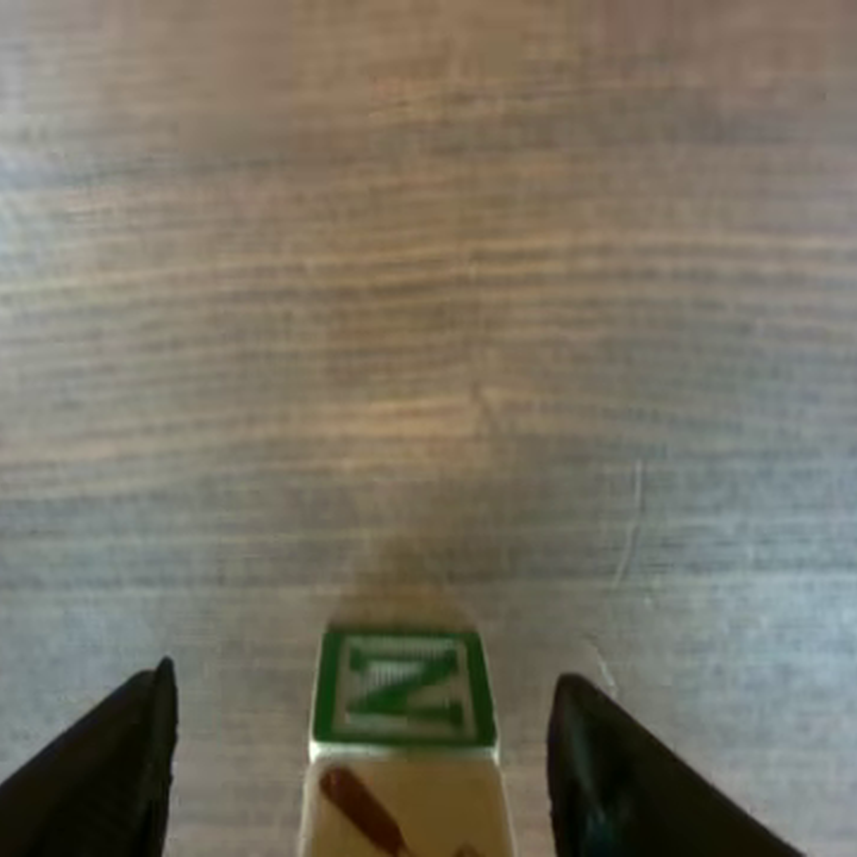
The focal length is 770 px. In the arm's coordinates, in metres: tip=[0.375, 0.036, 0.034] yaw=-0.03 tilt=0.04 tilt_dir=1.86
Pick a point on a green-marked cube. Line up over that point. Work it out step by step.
Green-marked cube: at (403, 686)
Going straight down, the gripper lands at: (364, 527)
Gap right in the picture ~ 0.007 m
Gap up in the picture ~ -0.019 m
Picture right, in the arm's axes = (cos(yaw), sin(yaw)) = (cos(-0.03), sin(-0.03)) = (1.000, -0.030)
Picture up, in the arm's axes = (-sin(yaw), cos(yaw)) = (0.030, 1.000)
Move = gap right * picture right + gap up * picture up = 0.007 * (1.000, -0.030) + (-0.019) * (0.030, 1.000) = (0.006, -0.019) m
New position = tip + move = (0.375, 0.036) + (0.006, -0.019) = (0.381, 0.017) m
Length of the move = sqrt(0.006**2 + (-0.019)**2) = 0.01992 m
Lined up before moving (within 0.02 m)? 0.01992 < 0.02, so yes
